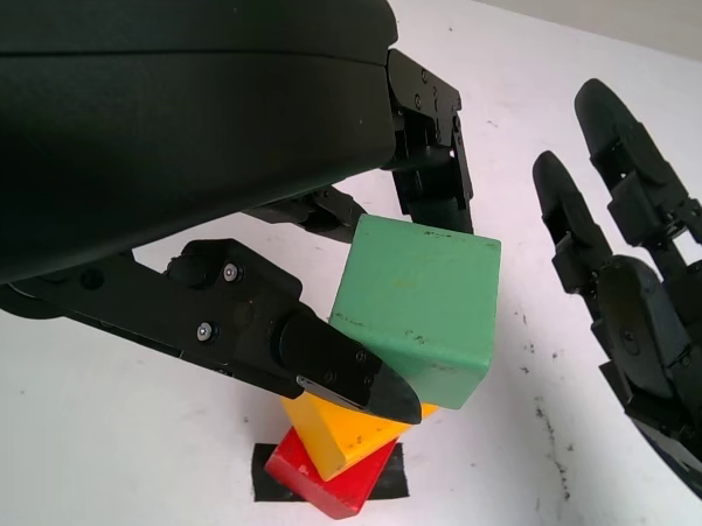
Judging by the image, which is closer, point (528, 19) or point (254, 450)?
point (254, 450)

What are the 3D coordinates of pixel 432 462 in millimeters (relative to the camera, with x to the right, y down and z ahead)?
(46, 113, 259)

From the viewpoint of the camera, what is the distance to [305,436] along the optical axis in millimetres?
194

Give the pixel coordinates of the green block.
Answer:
(419, 306)

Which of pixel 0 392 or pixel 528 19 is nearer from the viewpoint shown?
pixel 0 392

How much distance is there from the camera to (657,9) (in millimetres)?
467

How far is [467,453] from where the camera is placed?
0.869 feet

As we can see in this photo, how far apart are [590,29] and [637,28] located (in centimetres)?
5.4

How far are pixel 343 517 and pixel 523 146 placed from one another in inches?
11.76

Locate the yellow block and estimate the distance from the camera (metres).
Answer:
(336, 426), 0.168 metres

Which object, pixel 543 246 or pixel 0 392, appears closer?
pixel 0 392

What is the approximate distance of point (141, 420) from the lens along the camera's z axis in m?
0.238

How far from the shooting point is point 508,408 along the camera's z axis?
280mm

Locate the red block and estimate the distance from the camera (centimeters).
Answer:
(348, 491), 19.7 centimeters

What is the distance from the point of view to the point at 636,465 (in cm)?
28.5

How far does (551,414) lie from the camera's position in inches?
11.19

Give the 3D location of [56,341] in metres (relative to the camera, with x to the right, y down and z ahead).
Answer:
(-0.157, 0.042, 0.243)

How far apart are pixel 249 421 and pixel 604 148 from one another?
222 millimetres

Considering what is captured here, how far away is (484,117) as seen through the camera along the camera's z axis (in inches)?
14.64

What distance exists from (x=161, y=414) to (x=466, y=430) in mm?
171
